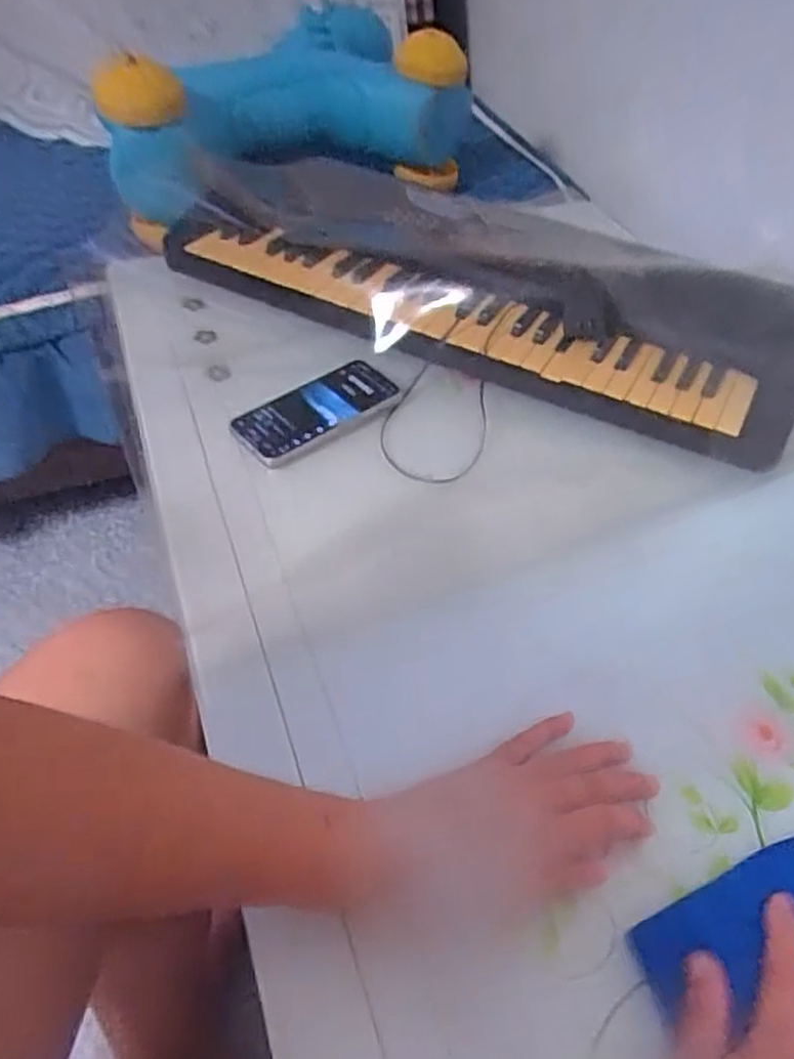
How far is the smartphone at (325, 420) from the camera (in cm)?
69.8
